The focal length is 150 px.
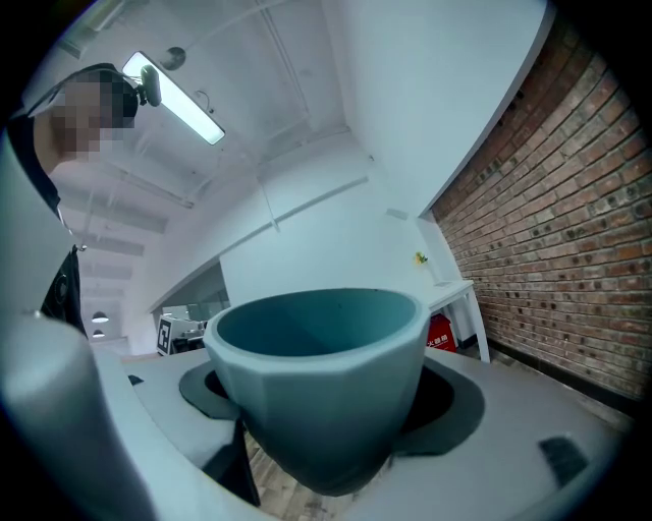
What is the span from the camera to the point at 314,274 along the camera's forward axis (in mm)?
1662

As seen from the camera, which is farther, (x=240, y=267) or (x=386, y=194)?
(x=240, y=267)

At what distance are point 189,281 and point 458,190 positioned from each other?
3.864 meters

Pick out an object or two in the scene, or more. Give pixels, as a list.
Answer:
- pale teal cup (321, 378)

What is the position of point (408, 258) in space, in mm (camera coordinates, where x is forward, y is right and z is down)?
(1466, 837, -29)

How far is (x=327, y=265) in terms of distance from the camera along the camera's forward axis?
164.6 centimetres

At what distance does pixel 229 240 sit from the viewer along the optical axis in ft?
6.389

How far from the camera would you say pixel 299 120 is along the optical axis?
160.7 cm

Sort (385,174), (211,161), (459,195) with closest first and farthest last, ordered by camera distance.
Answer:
(459,195) → (385,174) → (211,161)

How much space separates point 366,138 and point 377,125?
406 mm

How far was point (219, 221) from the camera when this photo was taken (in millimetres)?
2048

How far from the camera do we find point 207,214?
2.148 m

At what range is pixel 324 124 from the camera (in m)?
1.730

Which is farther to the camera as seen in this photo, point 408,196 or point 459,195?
point 408,196

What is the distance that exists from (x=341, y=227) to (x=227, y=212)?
1736 mm

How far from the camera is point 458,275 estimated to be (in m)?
1.199

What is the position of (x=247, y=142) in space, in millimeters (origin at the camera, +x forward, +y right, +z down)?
(1688, -1103, -1660)

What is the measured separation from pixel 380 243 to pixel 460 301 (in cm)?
100.0
